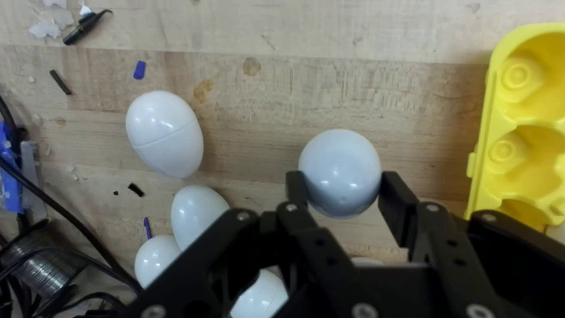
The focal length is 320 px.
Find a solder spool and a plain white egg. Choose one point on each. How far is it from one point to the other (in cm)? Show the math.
Solder spool: at (42, 260), depth: about 26.4 cm
Plain white egg: at (340, 165), depth: about 15.8 cm
Gap across the image: about 23.8 cm
Depth gap = 26.4 - 15.8 = 10.6 cm
Distance = sqrt(gap across the image^2 + depth gap^2) = sqrt(23.8^2 + 10.6^2) = 26.1 cm
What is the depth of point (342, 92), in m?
0.22
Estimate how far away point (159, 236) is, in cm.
26.0
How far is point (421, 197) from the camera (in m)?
0.23
